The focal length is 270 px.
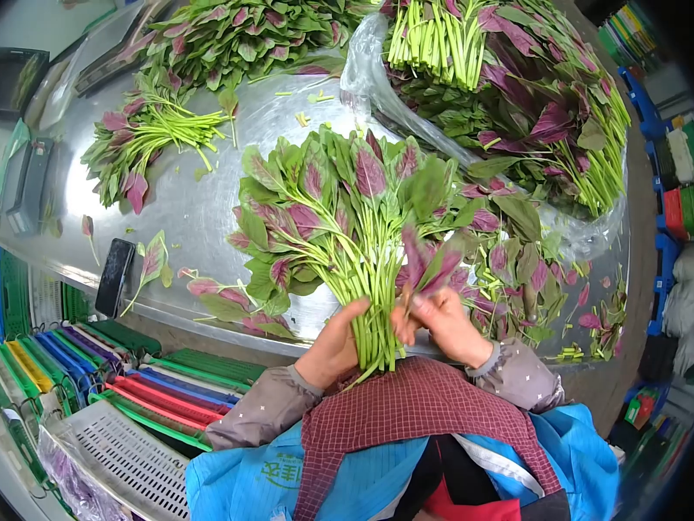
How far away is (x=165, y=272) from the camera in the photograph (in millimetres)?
423

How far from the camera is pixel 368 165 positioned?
0.331 m

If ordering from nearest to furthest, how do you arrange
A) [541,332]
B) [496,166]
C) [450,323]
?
1. [450,323]
2. [496,166]
3. [541,332]

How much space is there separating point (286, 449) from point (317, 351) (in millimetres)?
133

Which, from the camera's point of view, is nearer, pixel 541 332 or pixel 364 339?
pixel 364 339

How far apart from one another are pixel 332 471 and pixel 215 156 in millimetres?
504

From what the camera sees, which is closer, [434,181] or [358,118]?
[434,181]

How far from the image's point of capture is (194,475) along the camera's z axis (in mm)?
187

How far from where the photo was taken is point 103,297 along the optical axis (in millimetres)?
380

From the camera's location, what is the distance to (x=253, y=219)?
1.083 feet

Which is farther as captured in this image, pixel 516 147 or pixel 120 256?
pixel 120 256

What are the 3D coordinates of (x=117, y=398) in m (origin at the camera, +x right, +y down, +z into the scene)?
(-0.768, 0.473, 0.554)

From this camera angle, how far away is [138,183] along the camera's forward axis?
0.399 metres

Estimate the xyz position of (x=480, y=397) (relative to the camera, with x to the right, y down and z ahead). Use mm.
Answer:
(149, 145, 234)

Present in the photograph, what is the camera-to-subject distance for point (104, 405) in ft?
1.524

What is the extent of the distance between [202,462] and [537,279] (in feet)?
1.928

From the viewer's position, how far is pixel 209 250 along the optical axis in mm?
424

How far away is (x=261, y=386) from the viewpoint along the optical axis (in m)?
0.291

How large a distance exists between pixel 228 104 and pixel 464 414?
596mm

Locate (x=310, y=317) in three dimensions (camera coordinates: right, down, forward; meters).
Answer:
(-0.059, 0.094, 0.432)

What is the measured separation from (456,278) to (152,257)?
558mm

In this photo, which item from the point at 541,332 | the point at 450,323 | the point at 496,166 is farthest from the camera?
the point at 541,332

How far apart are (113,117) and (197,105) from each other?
202mm
